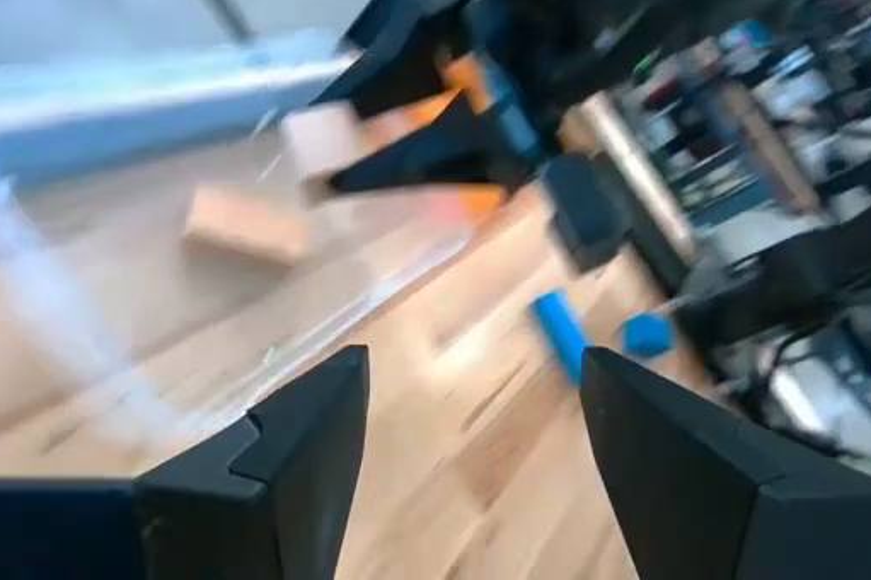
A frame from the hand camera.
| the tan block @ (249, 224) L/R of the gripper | left |
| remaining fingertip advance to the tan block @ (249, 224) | 18.4 centimetres |
